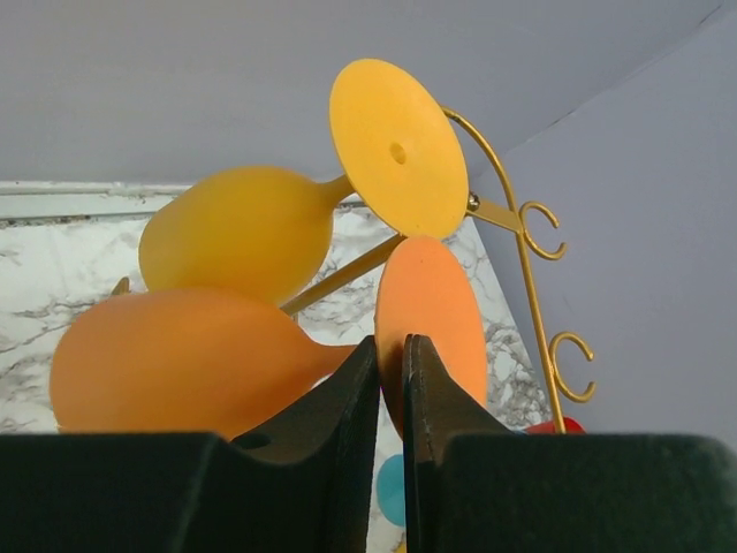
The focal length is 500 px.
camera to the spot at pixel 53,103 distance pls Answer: 365 millimeters
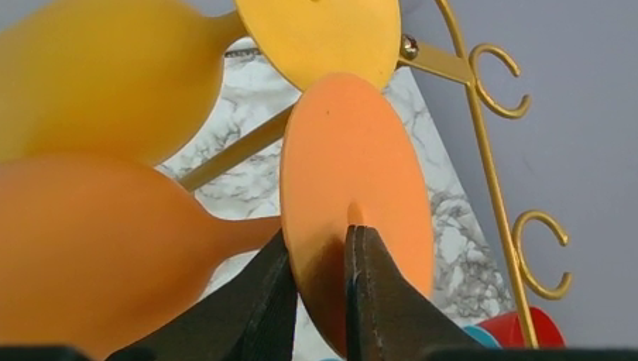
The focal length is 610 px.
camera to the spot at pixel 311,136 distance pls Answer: 149 millimeters
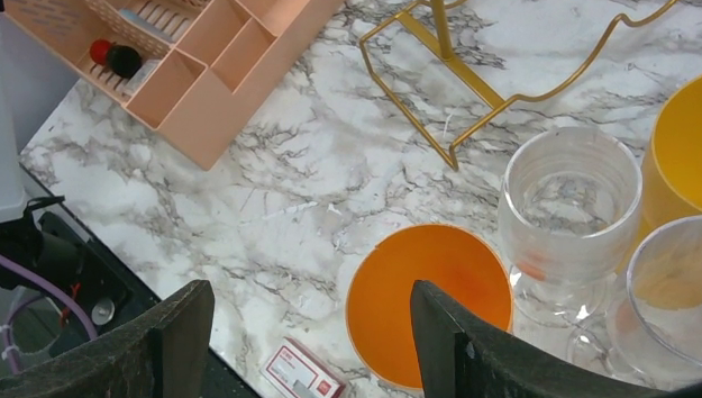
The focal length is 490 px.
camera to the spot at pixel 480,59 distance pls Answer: 487 millimeters
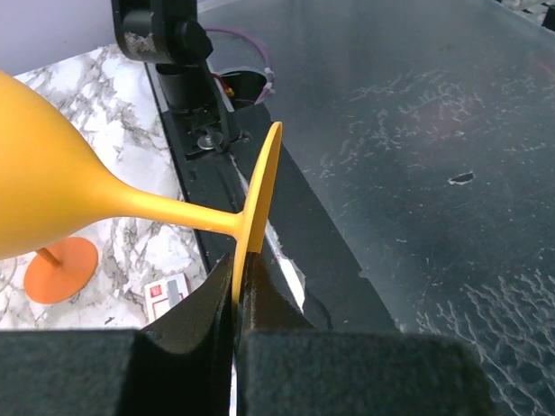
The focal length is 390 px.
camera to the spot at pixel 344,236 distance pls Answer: 359 millimeters
